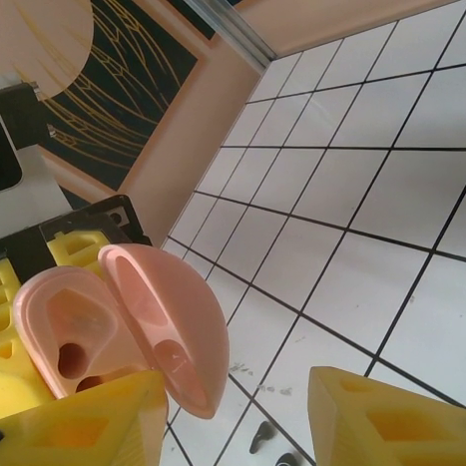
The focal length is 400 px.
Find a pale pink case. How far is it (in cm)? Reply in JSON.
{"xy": [92, 331], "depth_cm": 10.0}
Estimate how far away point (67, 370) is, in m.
0.10
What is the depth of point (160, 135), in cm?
77.4
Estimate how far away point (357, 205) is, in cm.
41.8
